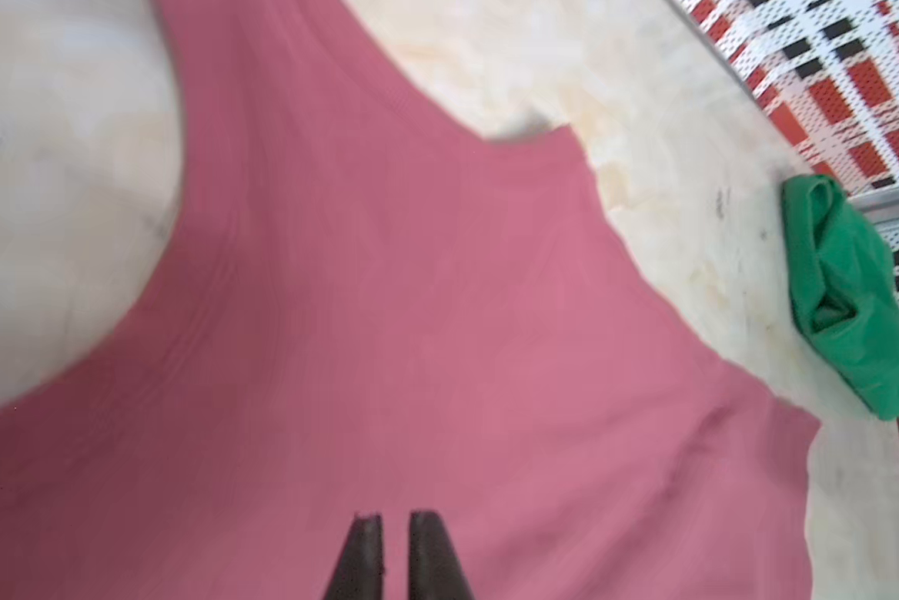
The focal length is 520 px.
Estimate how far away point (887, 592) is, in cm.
43.0
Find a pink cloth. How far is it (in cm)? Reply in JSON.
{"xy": [397, 336], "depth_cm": 19.2}
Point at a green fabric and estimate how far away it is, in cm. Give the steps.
Pixel: (843, 300)
Opposite edges: (821, 176), (866, 403)
Size in the image = sqrt((866 - 821)**2 + (403 - 176)**2) = 231 px
True size ~ 20.2 cm
Distance from the camera = focal length * true size / size in the image = 520 * 20.2 / 231 = 45.5 cm
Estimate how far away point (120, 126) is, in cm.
15.1
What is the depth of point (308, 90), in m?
0.193
